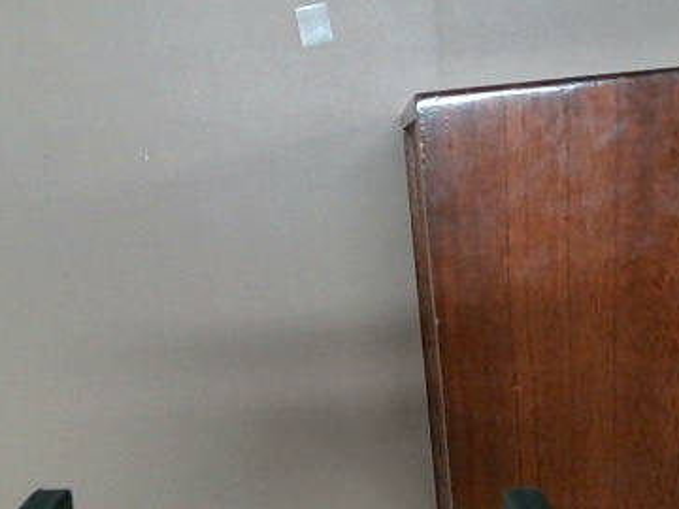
[request] Which one's nearer, the surface at (655, 483) or the surface at (185, 295)?
[reply] surface at (655, 483)
[request] From the camera, how far is the surface at (463, 443)? Report lengths in millimeters. Digits only.
[reply] 374
[request] Tell me the distance from the viewpoint to the surface at (4, 236). Report lengths in millimeters. Digits only.
[reply] 579
